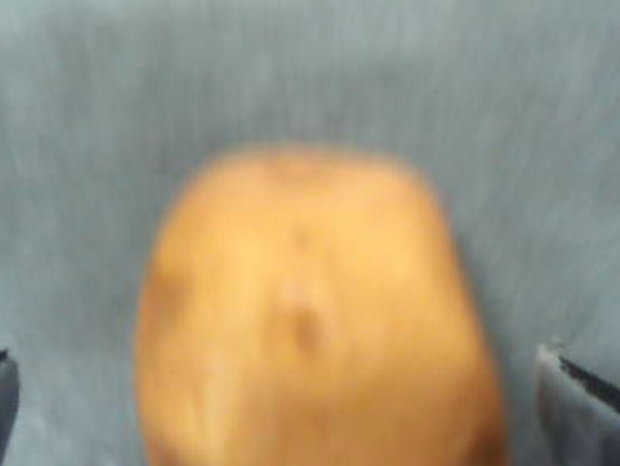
> I need to know: is the potato at 320,378 over 80 mm from the camera? Return a boolean.
true
> I need to know: is pixel 52,276 over 200 mm from the camera? Return a boolean.
false
> I need to know: is pixel 398,455 over 200 mm from the camera? Return a boolean.
false
